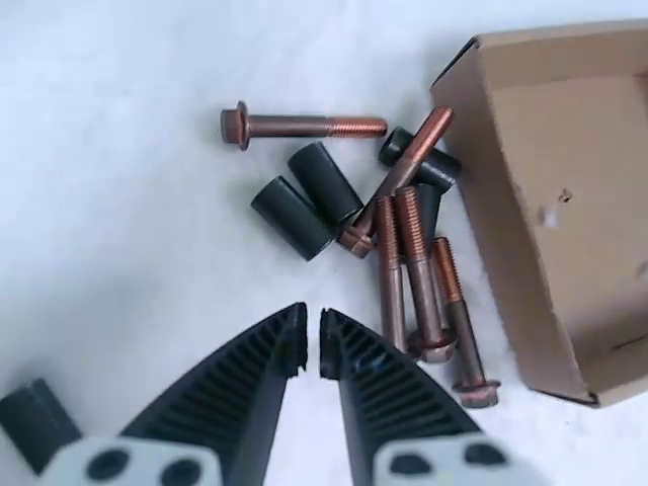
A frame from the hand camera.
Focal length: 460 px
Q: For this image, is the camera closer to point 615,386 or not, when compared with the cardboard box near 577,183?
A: Yes
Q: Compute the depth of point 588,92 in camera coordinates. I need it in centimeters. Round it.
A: 25 centimeters
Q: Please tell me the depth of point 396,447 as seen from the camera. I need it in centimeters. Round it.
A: 8 centimeters
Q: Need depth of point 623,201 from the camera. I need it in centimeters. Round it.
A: 25 centimeters
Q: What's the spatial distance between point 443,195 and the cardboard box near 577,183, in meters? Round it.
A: 0.08 meters
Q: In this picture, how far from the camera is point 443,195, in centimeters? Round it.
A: 22 centimeters
